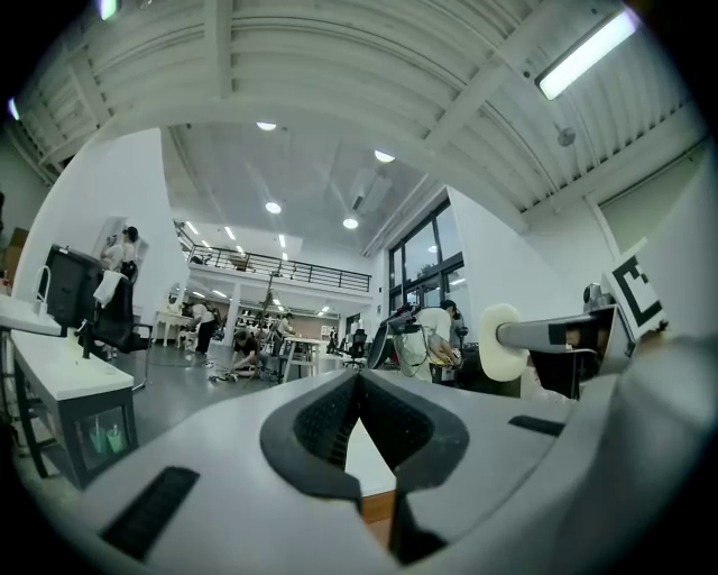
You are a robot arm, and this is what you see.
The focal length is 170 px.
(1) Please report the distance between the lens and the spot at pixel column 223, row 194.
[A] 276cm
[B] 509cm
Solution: [B] 509cm
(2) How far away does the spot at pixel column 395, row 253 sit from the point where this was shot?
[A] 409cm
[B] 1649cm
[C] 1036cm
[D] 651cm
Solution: [D] 651cm
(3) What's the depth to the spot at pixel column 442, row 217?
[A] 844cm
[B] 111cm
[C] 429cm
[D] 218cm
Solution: [C] 429cm
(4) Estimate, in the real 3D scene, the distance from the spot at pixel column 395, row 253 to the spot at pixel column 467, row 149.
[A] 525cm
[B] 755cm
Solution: [A] 525cm
